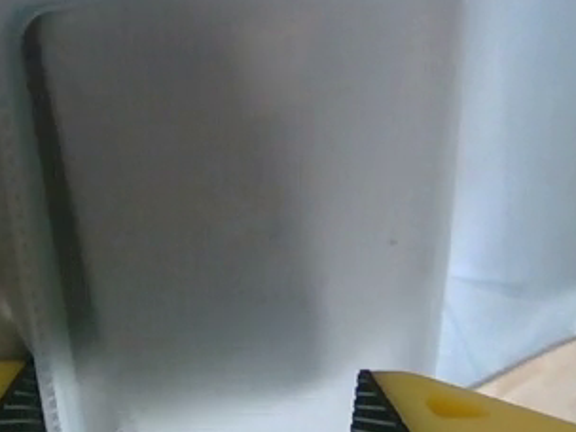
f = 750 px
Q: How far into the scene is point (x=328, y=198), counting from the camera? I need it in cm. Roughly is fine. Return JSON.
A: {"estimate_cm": 10}
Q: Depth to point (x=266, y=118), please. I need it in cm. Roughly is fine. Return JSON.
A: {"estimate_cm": 9}
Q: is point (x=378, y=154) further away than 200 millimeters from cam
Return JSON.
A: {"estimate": false}
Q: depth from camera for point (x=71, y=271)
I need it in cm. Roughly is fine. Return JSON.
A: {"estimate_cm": 9}
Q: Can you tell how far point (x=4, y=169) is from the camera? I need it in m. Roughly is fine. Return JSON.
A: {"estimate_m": 0.08}
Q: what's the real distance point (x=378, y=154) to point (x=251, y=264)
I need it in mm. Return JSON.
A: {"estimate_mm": 23}
